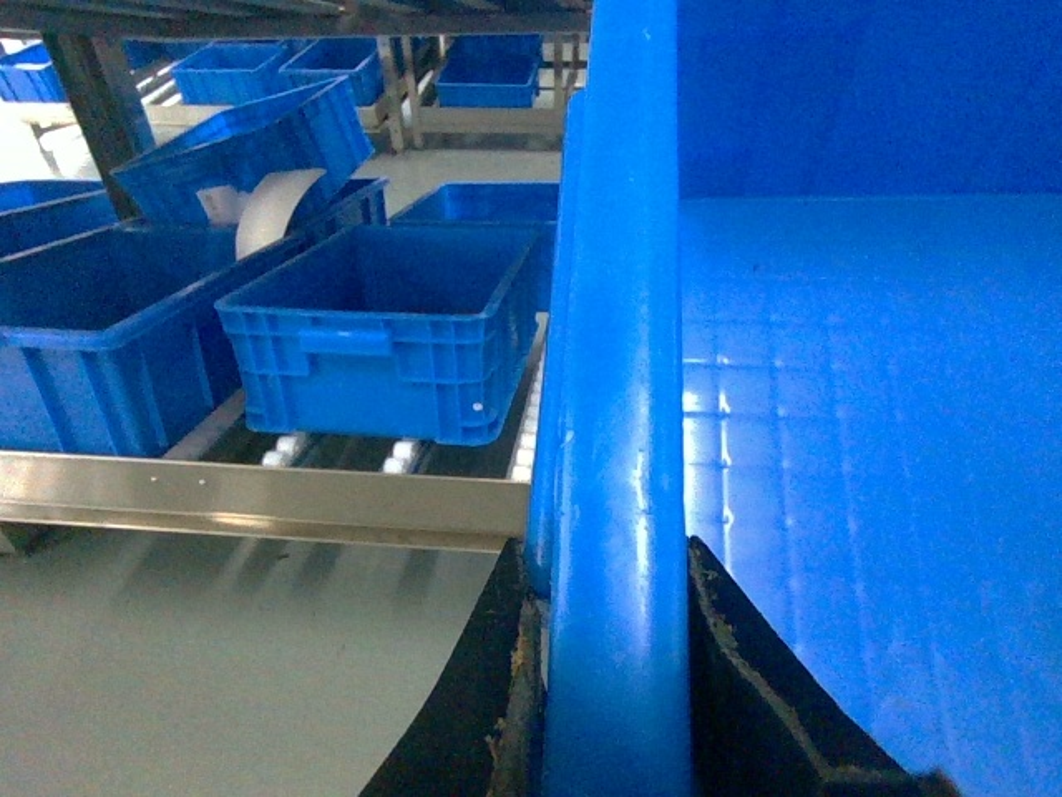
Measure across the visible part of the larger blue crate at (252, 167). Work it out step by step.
True span ≈ 36.6 cm
Edge pixels: (137, 203), (364, 134)
Apparent span = √((364 - 137)² + (203 - 134)²) = 237 px
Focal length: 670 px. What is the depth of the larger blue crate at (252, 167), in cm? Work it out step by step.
Depth = focal length × true span / apparent span = 670 × 36.6 / 237 = 103.5 cm
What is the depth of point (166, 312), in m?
0.712
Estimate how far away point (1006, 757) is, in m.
0.191
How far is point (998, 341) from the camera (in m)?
0.262
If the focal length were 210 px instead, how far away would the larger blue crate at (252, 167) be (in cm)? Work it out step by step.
Depth = focal length × true span / apparent span = 210 × 36.6 / 237 = 32.4 cm
